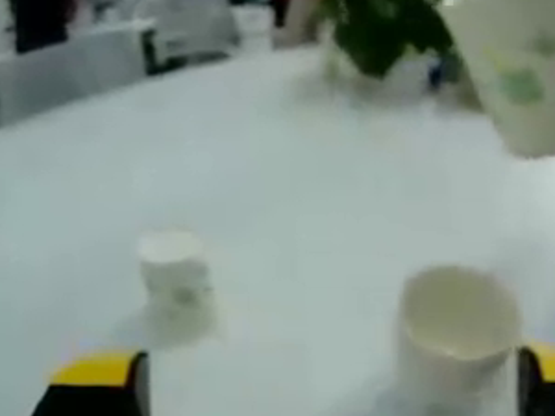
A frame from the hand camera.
Question: Let me know how far beyond the spot at pixel 393,161 the spot at pixel 315,87 sits along the viewing direction. Report lengths in m.
Answer: Relative to the spot at pixel 393,161, the spot at pixel 315,87 is further back by 0.341 m.

Question: the spot at pixel 97,13 or the spot at pixel 41,294 nearer to camera
Answer: Depth-wise, of the spot at pixel 97,13 and the spot at pixel 41,294, the nearer is the spot at pixel 41,294.

Question: Which object has the greater depth, the spot at pixel 261,76 or the spot at pixel 448,85?
Answer: Comparing how far the spot at pixel 261,76 and the spot at pixel 448,85 are from the camera, the farther is the spot at pixel 261,76.

Question: Between the spot at pixel 97,13 and the spot at pixel 393,161, how far is it (m)?
Answer: The straight-line distance between the spot at pixel 393,161 and the spot at pixel 97,13 is 4.707 m.

Question: Find the distance between the spot at pixel 82,54 and the camera. Report lengths in m.
Answer: The distance between the camera and the spot at pixel 82,54 comes out to 0.968 m.

Question: How far is the spot at pixel 82,54 to the spot at pixel 315,87 (m)?
Answer: Between the spot at pixel 82,54 and the spot at pixel 315,87, the distance is 0.676 m.

